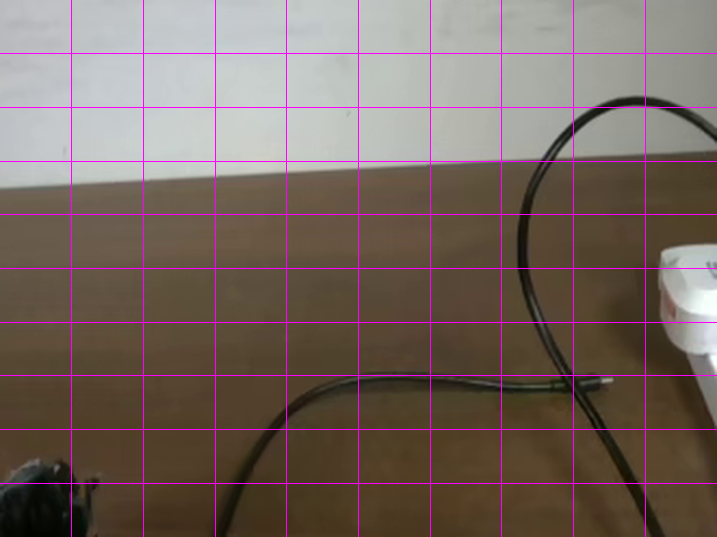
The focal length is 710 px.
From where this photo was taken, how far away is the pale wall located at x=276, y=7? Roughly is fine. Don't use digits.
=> fifty-six centimetres
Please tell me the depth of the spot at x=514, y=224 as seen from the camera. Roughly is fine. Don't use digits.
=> fifty-one centimetres
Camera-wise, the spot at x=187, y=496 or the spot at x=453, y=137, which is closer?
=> the spot at x=187, y=496
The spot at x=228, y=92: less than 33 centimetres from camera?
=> no
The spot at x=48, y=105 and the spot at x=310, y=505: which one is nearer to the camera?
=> the spot at x=310, y=505
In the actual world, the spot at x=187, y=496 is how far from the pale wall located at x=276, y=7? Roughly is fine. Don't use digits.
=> thirty-nine centimetres
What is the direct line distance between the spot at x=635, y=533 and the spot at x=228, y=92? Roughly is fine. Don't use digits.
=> forty-seven centimetres
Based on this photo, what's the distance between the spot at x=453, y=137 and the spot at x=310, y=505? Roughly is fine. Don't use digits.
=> thirty-eight centimetres
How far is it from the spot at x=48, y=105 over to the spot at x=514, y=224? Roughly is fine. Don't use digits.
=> forty-two centimetres
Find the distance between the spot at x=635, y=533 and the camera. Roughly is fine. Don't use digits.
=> twenty-eight centimetres
